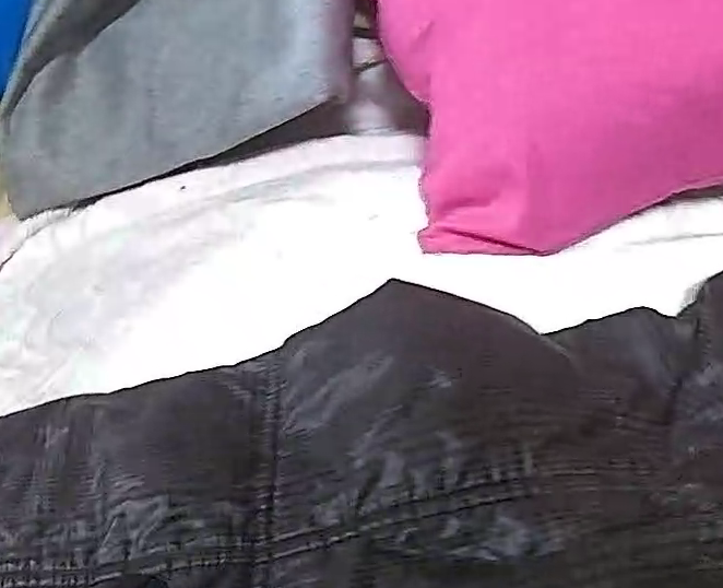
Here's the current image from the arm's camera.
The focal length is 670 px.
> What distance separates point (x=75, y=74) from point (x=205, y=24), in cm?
Roughly 9.9 centimeters.
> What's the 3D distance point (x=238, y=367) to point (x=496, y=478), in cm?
About 12.6 centimeters.
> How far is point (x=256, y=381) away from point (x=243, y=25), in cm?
The distance is about 27.9 centimeters.
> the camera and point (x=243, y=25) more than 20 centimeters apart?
Yes
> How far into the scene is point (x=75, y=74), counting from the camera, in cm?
43.3 centimeters or so.
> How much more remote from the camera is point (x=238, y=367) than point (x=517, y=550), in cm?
Something like 11.0 centimeters.
